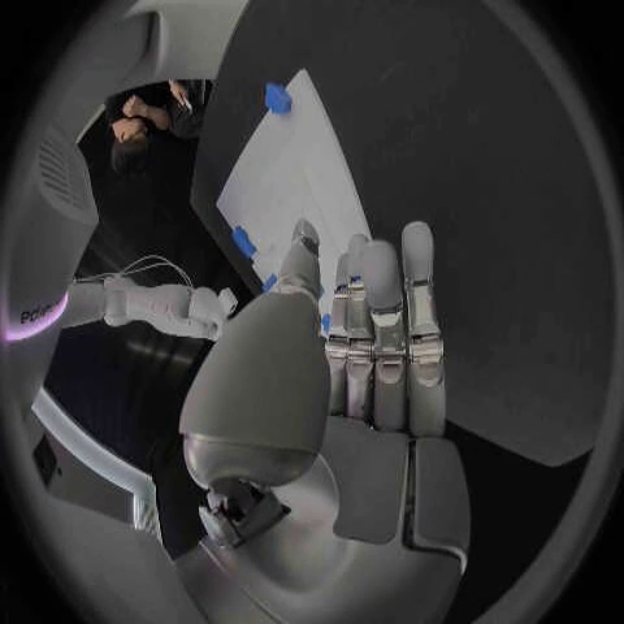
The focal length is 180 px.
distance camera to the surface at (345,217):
18 cm.
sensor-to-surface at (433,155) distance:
9 cm.
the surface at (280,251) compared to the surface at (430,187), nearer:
The surface at (430,187).
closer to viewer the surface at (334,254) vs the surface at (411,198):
The surface at (411,198).
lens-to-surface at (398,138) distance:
10 cm.
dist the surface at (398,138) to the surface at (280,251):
26 cm.
